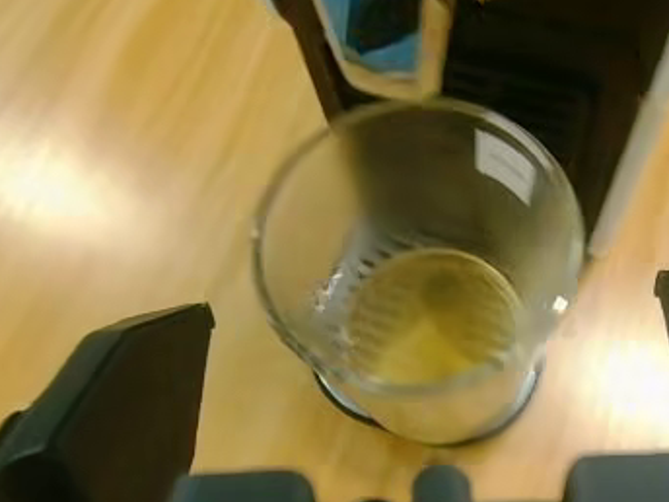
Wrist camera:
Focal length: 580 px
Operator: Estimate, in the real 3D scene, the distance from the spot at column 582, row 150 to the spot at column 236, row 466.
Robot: About 0.165 m.
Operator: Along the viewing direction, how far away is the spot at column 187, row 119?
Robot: About 0.304 m.
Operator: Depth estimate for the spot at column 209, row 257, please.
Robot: About 0.265 m.
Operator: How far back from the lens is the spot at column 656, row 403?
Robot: About 0.195 m.
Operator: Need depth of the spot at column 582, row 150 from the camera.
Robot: About 0.150 m.
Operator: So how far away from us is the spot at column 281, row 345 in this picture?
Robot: About 0.238 m.
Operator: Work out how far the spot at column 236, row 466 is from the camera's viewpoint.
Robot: About 0.219 m.
